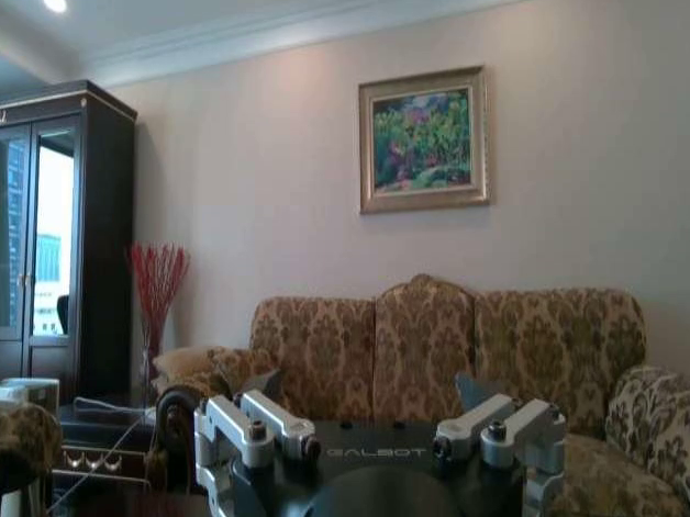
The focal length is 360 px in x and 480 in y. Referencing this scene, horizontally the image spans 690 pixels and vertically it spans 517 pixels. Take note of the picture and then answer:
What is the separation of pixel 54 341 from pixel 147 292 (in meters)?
0.608

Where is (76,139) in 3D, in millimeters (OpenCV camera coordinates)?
(-1776, -588, 2359)

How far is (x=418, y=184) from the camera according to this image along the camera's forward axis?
7.228 feet

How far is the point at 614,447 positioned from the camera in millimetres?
1411

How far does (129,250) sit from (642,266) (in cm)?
326.6

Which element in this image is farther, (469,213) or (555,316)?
(469,213)

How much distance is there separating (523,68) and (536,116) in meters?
0.236

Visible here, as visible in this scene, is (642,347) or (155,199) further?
(155,199)

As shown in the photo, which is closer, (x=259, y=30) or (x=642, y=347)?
(x=642, y=347)

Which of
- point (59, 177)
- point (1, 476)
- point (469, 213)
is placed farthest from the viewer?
point (59, 177)

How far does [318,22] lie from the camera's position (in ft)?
8.005

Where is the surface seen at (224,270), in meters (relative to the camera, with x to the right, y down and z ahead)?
(-0.830, 0.063, 2.472)

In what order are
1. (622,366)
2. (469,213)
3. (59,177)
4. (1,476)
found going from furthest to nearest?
(59,177) > (469,213) > (622,366) > (1,476)

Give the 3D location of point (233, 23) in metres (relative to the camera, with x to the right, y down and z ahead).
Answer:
(-0.795, -1.259, 2.558)

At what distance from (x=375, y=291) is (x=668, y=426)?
1.390 m

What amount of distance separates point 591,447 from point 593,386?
276mm

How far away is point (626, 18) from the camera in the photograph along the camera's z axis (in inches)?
78.14

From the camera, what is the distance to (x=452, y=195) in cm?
214.6

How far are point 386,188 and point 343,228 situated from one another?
332 millimetres

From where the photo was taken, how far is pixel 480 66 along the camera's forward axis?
2127mm

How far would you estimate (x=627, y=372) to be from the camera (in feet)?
5.111

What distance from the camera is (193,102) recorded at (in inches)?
104.97

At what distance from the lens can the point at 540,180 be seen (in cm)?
203.3
